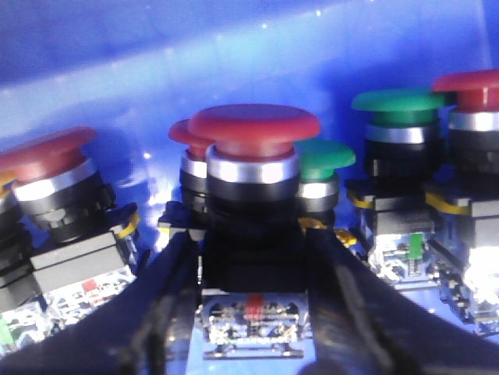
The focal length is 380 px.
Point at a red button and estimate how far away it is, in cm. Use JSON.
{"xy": [477, 87], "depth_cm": 11.9}
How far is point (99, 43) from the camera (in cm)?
15.6
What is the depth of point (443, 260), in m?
0.141
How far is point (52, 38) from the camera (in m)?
0.155
